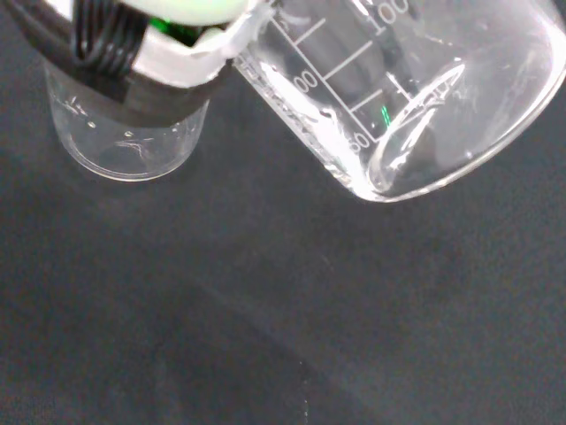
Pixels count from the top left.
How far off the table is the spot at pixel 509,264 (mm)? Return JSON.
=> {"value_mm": 0}
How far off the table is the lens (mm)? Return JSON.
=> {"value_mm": 230}
